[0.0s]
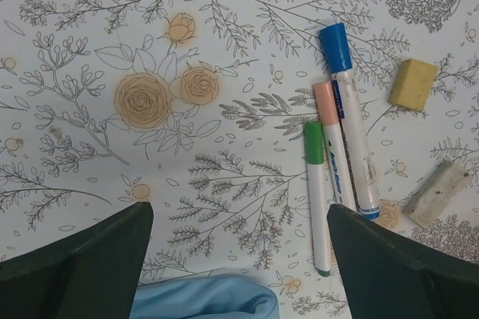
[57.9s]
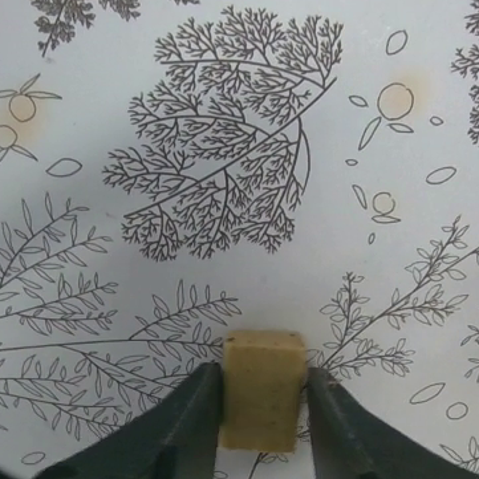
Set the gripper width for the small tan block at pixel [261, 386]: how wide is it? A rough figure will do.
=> About 0.02 m
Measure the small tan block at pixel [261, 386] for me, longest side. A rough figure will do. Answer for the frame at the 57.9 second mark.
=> About 0.04 m
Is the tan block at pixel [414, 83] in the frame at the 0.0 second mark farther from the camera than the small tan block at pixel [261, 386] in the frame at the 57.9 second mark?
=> Yes
